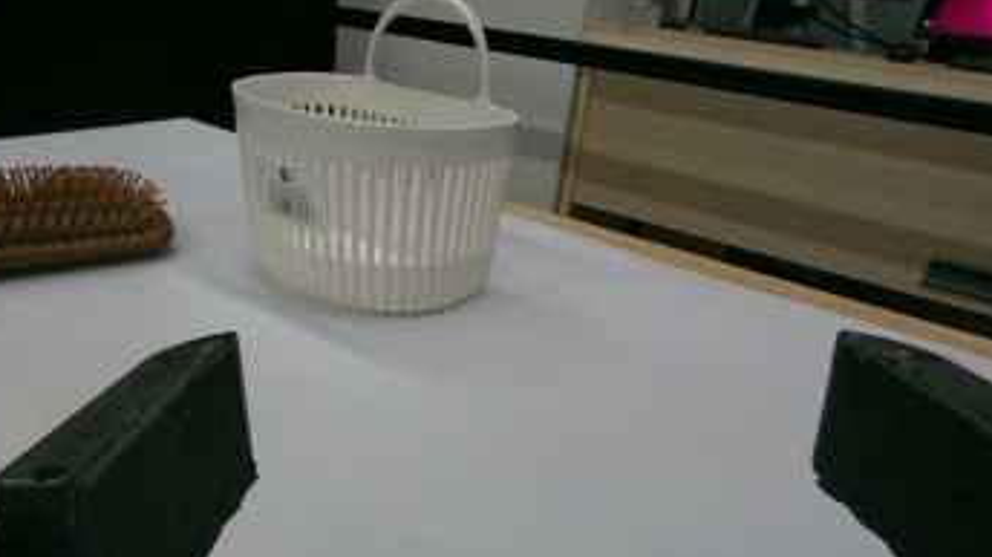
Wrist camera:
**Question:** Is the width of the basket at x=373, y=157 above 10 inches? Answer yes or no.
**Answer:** No.

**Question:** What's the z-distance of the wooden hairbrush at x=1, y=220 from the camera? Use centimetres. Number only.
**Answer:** 33.2

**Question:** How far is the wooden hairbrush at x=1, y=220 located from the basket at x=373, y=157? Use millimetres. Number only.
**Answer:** 212

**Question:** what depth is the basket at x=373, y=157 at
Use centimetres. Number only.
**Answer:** 29.1

